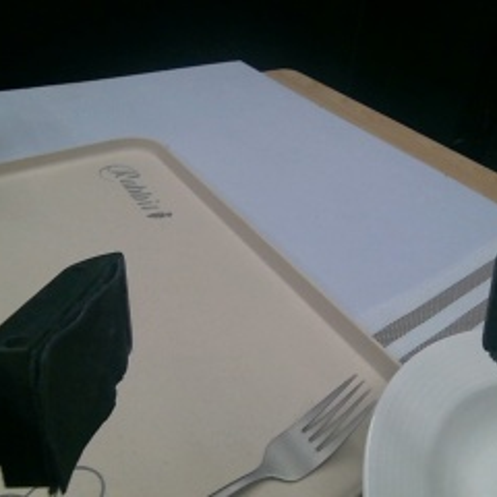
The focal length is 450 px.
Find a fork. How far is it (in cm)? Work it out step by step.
Pixel: (301, 448)
Endpoints: (283, 433), (311, 469)
Span in pixels = √((311 - 283)² + (469 - 433)²) = 46 px
Physical span ≈ 2.2 cm
Distance = focal length × physical span / span in pixels = 450 × 2.2 / 46 = 21.5 cm
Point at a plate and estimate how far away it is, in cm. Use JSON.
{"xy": [460, 444], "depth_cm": 22.0}
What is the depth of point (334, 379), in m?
0.259
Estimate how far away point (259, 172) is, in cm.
44.6
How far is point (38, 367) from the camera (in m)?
0.061
